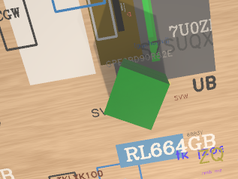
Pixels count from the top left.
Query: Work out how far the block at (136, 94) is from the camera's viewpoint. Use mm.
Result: Around 195 mm
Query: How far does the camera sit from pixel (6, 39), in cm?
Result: Around 23.3 cm
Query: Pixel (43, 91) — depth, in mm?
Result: Around 242 mm
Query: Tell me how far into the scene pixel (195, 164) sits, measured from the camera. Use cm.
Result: Around 24.8 cm
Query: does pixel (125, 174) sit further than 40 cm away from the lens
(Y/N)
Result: N
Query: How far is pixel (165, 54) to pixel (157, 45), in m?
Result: Around 0.010 m
